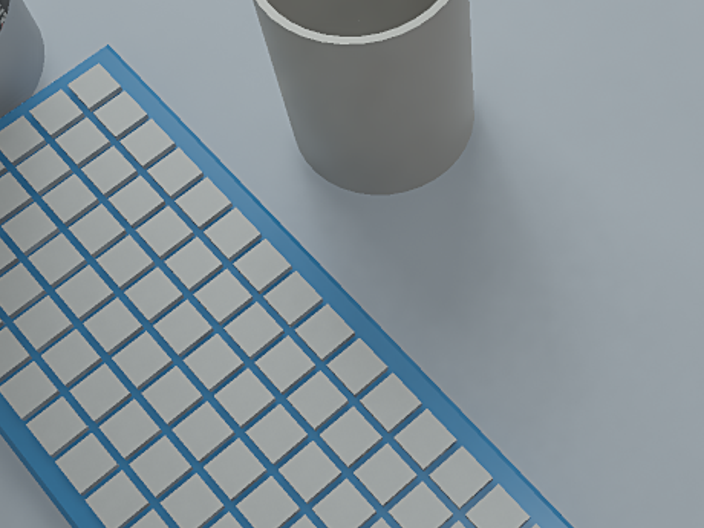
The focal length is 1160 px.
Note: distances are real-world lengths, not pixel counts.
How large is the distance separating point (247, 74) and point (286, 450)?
179 millimetres

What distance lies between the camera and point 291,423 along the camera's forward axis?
42.4cm

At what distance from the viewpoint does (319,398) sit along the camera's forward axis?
0.43m

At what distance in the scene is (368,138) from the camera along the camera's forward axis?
0.44 metres

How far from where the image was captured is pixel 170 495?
41.8 cm

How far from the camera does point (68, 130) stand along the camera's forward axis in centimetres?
49.2

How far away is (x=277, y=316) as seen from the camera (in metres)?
0.45

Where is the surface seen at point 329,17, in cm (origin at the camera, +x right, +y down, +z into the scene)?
(-0.9, -10.2, 48.7)

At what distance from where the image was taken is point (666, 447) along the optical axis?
420 millimetres

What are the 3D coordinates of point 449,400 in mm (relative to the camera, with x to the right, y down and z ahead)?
(36, 50, 425)

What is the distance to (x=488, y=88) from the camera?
0.50 meters

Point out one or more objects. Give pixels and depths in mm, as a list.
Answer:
- keyboard (213,397): 436 mm
